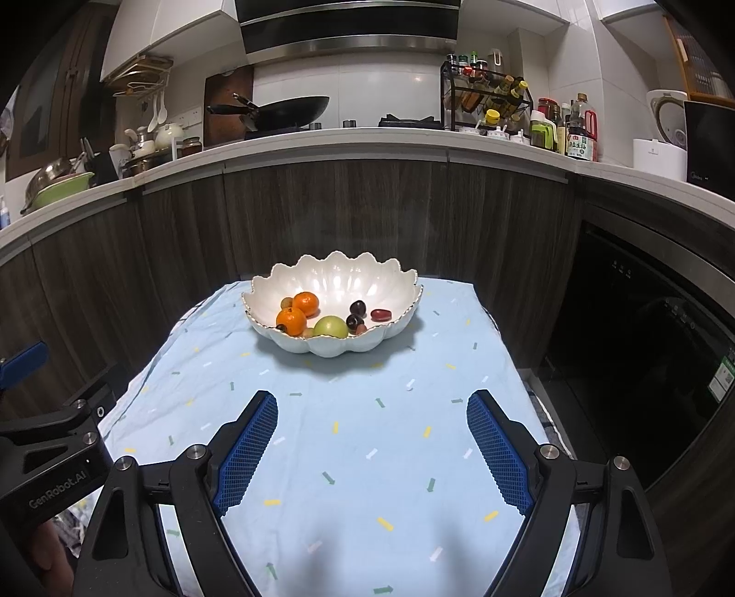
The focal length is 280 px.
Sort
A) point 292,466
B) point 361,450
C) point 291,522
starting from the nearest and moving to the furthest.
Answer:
point 291,522, point 292,466, point 361,450

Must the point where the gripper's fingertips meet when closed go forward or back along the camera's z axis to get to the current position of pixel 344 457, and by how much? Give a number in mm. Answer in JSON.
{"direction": "forward", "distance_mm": 124}

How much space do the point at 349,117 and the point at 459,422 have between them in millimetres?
1209

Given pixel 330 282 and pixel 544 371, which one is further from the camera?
pixel 544 371

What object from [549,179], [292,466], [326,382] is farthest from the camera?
[549,179]

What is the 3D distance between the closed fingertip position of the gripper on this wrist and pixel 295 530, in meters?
0.167

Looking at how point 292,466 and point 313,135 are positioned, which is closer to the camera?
point 292,466

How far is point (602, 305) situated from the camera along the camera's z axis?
53.9 centimetres

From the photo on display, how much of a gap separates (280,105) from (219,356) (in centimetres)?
78.1

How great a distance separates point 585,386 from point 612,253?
36.1 centimetres

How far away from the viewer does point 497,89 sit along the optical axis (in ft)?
2.373

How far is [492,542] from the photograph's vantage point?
16.5 cm

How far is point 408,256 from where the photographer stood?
0.734 metres

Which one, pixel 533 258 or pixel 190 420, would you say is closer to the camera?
pixel 190 420

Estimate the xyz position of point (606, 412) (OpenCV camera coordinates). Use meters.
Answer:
(0.581, 0.239, 0.492)

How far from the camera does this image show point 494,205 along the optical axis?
2.112ft

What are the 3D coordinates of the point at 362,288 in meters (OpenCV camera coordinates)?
(-0.019, -0.052, 0.534)

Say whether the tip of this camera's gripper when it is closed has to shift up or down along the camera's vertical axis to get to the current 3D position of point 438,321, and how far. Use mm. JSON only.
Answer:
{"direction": "up", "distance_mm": 28}

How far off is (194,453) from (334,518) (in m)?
0.184

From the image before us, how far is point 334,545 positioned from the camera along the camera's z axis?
172 mm

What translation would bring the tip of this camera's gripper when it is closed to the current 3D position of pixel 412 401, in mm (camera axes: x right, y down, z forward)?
(46, 63, 189)

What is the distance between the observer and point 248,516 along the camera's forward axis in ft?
0.613

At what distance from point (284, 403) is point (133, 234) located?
2.805ft

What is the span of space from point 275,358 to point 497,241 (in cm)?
62.5

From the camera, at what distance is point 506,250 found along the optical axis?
704 mm

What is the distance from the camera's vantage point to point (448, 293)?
21.13 inches

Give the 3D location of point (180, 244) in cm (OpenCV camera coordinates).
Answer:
(-60.7, -22.7, 72.8)
